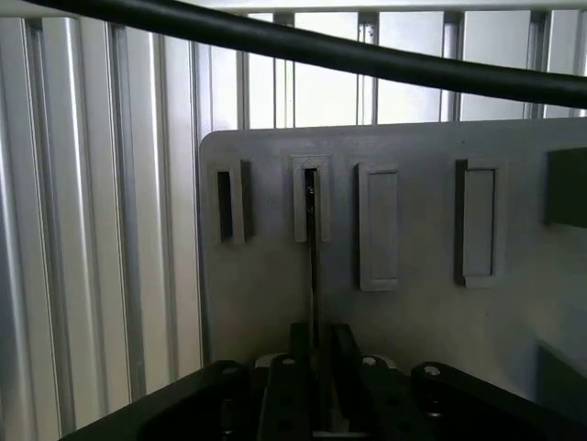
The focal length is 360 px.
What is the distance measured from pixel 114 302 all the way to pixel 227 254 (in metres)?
0.067

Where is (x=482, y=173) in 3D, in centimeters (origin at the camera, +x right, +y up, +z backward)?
(8.4, 2.3, -15.9)

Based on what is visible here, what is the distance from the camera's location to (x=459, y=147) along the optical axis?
16.6 centimetres

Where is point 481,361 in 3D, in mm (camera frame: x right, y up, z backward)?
(93, -68, -177)

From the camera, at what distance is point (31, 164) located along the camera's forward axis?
0.180m

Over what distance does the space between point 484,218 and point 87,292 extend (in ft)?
0.652

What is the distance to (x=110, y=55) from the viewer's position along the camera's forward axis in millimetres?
174

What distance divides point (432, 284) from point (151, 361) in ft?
0.489

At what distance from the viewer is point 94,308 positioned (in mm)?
187

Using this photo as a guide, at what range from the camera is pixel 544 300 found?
0.568 feet

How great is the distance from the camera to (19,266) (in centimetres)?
18.6

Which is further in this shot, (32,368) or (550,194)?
(32,368)

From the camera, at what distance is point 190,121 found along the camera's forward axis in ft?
0.576

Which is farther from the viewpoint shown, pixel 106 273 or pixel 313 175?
pixel 106 273

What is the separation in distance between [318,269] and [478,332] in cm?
8.5

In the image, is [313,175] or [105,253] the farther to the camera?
[105,253]

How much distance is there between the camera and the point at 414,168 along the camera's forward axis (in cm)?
16.7

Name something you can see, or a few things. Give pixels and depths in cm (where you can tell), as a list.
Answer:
- slotted grey holder [309,197]: 15.8 cm
- empty slotted holder [228,205]: 15.5 cm
- grey fixture plate [423,311]: 17.5 cm
- black cable [367,57]
